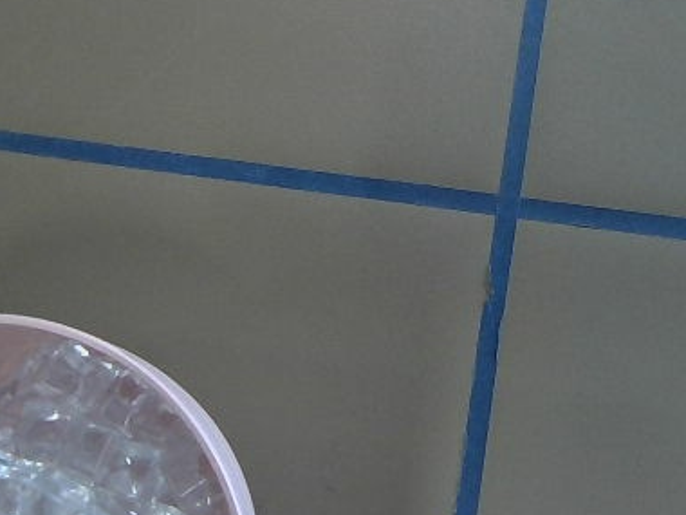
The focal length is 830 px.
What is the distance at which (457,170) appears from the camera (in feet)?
1.281

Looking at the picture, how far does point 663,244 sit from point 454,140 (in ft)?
0.357

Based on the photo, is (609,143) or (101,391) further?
(609,143)

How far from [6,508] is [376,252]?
7.27 inches

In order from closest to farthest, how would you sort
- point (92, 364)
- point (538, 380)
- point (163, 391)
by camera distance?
point (163, 391), point (92, 364), point (538, 380)

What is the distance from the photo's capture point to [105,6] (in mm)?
427

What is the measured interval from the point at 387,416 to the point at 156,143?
0.567 ft

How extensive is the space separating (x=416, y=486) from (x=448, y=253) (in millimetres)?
107

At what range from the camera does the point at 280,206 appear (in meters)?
0.404

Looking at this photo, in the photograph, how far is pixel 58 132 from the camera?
1.400ft

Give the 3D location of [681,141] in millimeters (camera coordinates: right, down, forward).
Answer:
(157, -53, 373)

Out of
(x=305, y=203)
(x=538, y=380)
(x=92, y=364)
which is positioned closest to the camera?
(x=92, y=364)

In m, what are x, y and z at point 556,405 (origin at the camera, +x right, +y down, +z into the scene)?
(0.097, 0.067, 0.375)

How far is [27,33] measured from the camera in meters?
0.433

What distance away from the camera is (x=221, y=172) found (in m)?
0.411

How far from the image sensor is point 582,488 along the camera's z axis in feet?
1.217

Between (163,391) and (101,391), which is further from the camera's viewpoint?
(101,391)

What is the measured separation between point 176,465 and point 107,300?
0.104m

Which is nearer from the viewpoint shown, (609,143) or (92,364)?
(92,364)

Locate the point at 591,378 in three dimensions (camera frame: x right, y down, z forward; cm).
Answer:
(11.3, 5.5, 37.3)

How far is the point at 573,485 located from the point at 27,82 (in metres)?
0.327

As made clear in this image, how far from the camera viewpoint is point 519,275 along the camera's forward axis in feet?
1.254

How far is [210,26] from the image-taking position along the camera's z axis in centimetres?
41.7
